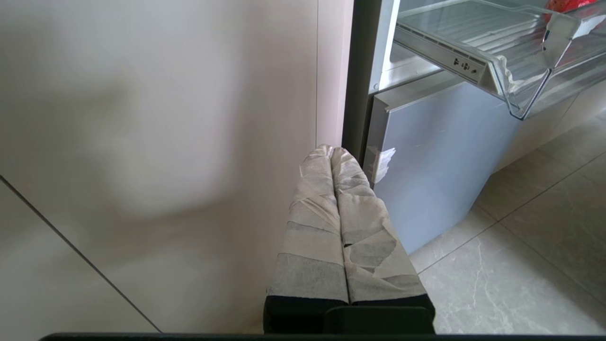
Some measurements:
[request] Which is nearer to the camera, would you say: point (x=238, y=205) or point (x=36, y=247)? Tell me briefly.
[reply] Point (x=36, y=247) is closest.
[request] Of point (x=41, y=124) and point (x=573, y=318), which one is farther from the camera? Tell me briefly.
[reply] My answer is point (x=573, y=318).
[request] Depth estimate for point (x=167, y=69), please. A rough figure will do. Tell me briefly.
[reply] Depth: 41cm.
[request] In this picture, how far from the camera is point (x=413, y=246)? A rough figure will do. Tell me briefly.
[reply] It's roughly 116cm from the lens.
